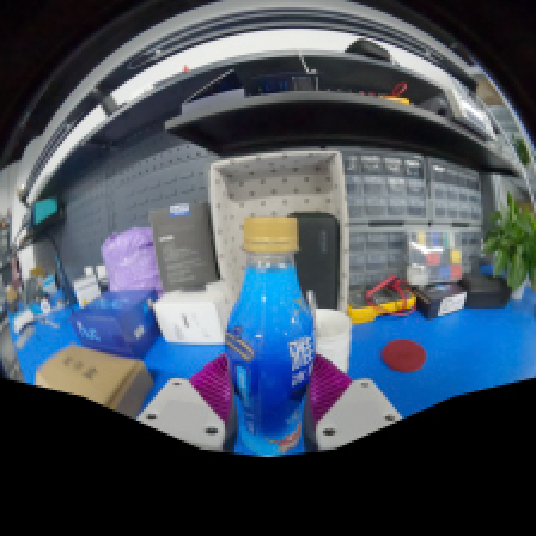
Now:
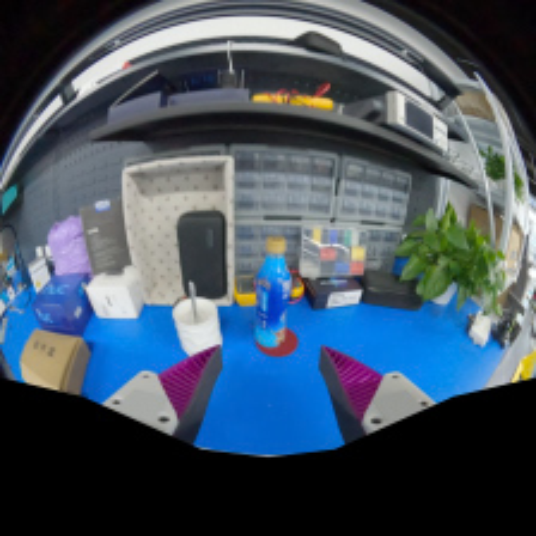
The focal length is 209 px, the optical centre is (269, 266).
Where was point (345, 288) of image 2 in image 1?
[452, 292]
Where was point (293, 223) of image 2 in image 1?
[395, 229]
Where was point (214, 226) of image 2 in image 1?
[327, 227]
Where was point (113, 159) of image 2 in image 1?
[183, 172]
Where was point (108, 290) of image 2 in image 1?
[186, 308]
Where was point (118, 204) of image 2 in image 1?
[201, 207]
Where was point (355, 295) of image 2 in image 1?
[460, 299]
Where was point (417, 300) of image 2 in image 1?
[505, 295]
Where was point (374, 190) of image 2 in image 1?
[456, 190]
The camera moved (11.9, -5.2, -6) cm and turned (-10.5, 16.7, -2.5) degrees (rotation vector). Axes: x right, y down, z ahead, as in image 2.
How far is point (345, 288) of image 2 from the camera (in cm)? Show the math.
Match in image 1: (452, 292)
Lens distortion: too large to triangulate
Depth ≈ 52.2 cm
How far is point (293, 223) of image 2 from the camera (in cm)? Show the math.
Match in image 1: (395, 229)
Lens distortion: too large to triangulate
Depth ≈ 54.8 cm
